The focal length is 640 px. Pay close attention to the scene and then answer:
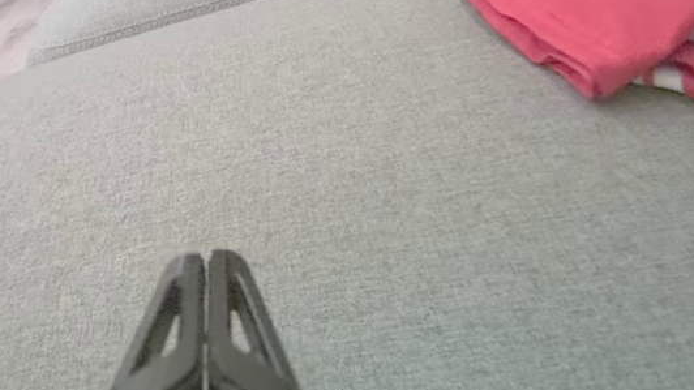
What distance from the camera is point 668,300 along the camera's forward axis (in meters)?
0.192

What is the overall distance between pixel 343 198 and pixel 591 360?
0.094 metres

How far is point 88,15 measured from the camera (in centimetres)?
64.0

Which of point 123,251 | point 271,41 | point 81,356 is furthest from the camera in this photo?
point 271,41

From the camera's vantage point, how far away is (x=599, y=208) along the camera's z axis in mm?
220

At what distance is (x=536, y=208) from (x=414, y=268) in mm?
45

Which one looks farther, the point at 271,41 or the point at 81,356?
the point at 271,41

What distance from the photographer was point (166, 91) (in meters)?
0.328

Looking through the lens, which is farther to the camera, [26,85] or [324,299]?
[26,85]

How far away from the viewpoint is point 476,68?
29.6cm

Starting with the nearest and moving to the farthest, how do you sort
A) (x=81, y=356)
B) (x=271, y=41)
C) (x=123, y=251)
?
(x=81, y=356) → (x=123, y=251) → (x=271, y=41)

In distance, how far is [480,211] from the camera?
0.224 m

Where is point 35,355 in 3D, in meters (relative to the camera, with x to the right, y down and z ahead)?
(-0.102, 0.054, 0.196)

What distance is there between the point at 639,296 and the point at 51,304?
0.183 metres

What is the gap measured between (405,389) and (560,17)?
175mm

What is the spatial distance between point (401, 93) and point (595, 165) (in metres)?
0.085

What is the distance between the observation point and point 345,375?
18.2cm

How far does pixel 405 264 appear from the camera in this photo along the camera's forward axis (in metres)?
0.210

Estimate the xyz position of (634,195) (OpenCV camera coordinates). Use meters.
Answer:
(0.087, 0.000, 0.222)

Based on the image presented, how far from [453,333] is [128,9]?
0.556 metres

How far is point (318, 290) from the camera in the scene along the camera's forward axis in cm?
20.5

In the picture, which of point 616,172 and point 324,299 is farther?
point 616,172

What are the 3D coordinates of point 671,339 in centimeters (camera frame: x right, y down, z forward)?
(8.1, 3.7, 18.3)
